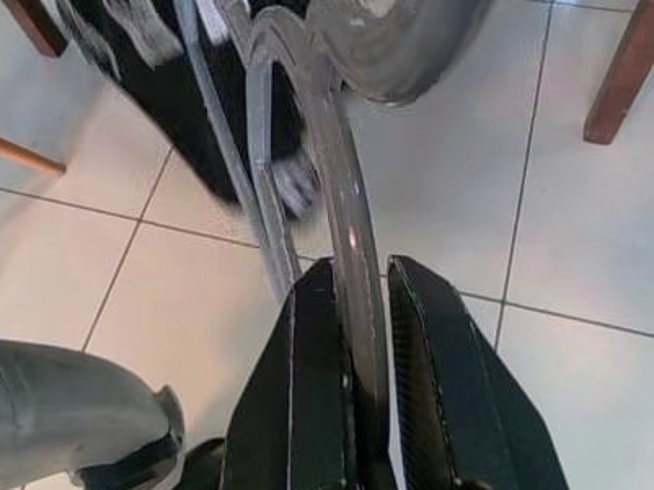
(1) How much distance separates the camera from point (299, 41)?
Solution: Approximately 89 mm.
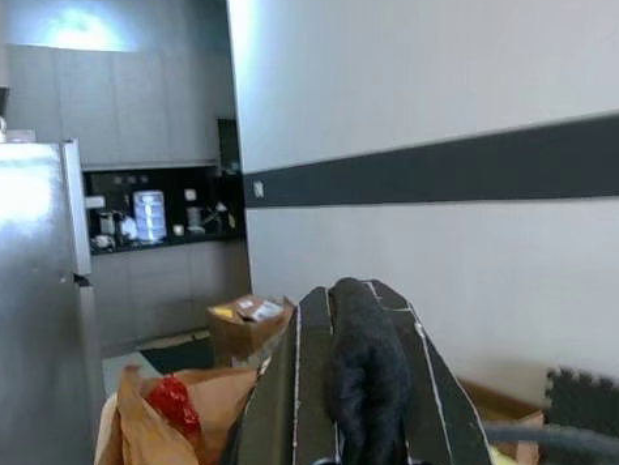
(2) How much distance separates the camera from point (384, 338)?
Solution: Approximately 74 mm.
